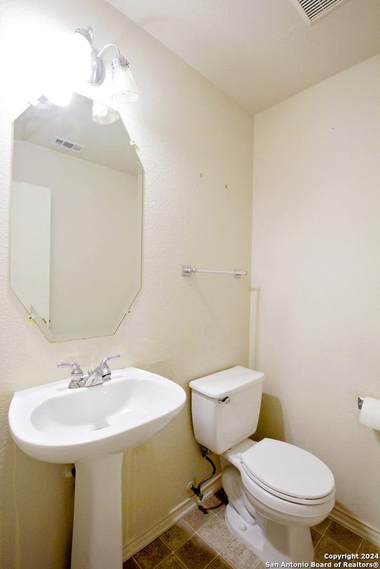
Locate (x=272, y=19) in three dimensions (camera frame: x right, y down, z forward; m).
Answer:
(0.37, -1.21, 1.21)

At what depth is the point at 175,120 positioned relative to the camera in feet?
4.61

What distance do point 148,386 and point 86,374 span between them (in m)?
0.25

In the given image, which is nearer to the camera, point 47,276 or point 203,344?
point 47,276

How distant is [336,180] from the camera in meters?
1.51

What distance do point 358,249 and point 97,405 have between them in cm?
147

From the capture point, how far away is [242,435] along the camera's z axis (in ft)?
4.91

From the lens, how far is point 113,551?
91 cm

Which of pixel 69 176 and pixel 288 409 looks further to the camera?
pixel 288 409

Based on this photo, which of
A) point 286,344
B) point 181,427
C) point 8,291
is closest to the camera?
point 8,291

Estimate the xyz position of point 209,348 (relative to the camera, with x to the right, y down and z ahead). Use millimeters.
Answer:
(120, 386, 1615)

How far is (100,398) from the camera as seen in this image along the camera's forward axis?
1023 mm

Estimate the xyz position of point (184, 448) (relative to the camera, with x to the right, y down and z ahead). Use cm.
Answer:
(-3, 90, 145)

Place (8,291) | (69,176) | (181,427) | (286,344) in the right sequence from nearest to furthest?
(8,291) < (69,176) < (181,427) < (286,344)

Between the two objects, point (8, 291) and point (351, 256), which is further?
point (351, 256)

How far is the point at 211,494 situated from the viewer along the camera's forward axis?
1.60m

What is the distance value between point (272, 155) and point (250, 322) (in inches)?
45.4

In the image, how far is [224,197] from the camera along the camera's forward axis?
5.53 feet

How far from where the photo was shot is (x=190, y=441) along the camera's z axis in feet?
4.88

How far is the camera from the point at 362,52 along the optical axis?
136 cm

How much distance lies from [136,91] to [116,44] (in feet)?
1.10

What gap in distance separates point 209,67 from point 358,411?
204 centimetres

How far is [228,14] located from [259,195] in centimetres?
95
